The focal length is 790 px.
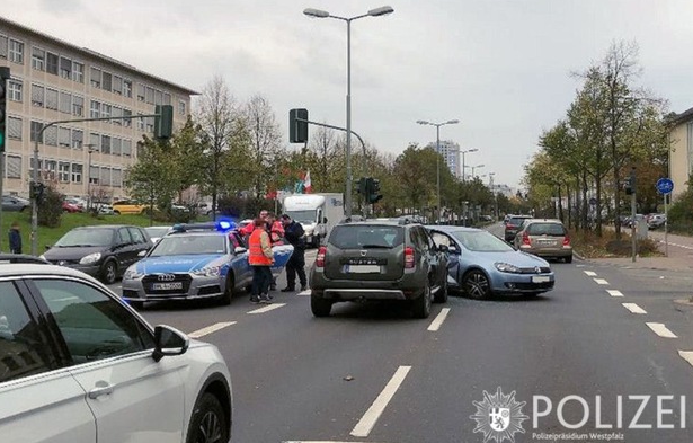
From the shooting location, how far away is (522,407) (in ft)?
22.1

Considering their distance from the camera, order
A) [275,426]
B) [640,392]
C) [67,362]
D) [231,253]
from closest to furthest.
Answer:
[67,362], [275,426], [640,392], [231,253]

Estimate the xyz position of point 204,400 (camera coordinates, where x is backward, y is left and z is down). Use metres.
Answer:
(-4.39, 0.79, 1.00)

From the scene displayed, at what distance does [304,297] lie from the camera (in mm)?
16441

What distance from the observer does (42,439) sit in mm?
2856

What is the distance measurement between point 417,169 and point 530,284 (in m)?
62.4

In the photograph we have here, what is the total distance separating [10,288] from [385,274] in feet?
31.1

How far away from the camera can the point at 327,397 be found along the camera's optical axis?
7128mm

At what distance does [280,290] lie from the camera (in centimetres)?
1810

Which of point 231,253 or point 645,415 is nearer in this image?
point 645,415

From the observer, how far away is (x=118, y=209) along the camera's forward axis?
246 feet

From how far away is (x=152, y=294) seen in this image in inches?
562

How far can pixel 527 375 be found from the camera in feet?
26.4

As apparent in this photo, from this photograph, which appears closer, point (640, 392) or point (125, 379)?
point (125, 379)

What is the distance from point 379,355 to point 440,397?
2.27m

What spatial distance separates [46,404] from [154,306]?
12.7m

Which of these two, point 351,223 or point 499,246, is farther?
point 499,246

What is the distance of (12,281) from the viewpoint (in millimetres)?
3157

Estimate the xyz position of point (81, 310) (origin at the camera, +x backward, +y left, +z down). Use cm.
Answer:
(-362, 122, 41)

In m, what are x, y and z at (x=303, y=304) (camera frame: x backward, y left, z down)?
(-14.96, 0.81, 1.59)

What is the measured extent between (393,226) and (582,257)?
2085cm

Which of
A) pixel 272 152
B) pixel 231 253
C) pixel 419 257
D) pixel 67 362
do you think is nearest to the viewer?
pixel 67 362

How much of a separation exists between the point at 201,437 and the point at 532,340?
688 centimetres
